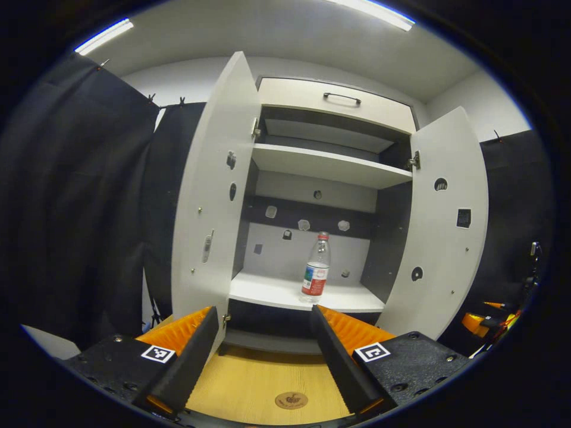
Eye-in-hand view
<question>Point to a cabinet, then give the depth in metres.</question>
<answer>(325, 167), 0.587 m</answer>
